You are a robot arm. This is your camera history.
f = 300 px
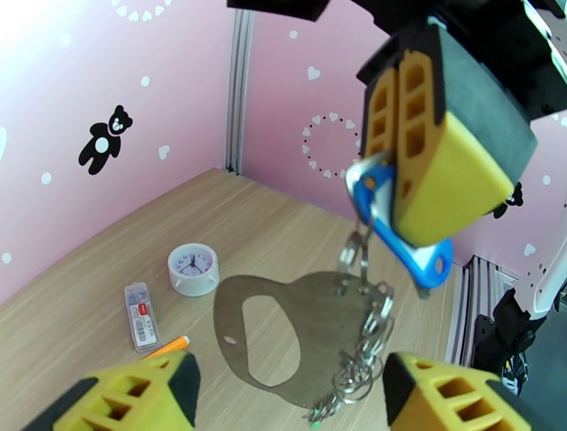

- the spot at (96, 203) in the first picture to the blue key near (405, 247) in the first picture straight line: 63 centimetres
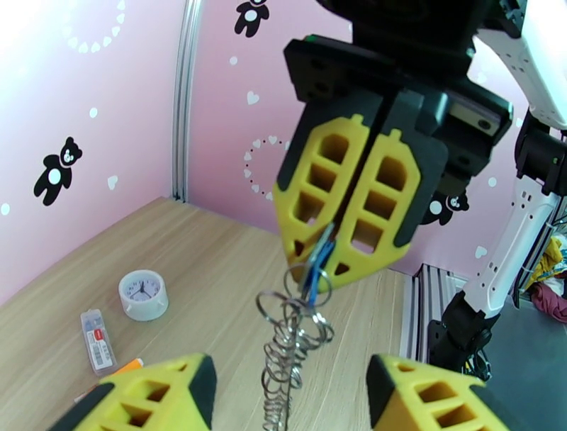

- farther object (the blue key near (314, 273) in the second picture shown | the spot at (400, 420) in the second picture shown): the blue key near (314, 273) in the second picture shown
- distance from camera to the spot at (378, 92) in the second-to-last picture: 10 centimetres
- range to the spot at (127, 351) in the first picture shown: 34 centimetres
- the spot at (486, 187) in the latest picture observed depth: 57 centimetres
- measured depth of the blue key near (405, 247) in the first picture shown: 9 centimetres
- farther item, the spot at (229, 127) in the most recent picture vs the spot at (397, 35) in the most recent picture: the spot at (229, 127) in the most recent picture
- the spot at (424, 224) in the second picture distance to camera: 66 centimetres
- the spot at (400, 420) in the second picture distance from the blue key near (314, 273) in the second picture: 6 centimetres
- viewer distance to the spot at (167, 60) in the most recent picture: 66 centimetres
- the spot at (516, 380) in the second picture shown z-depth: 37 centimetres
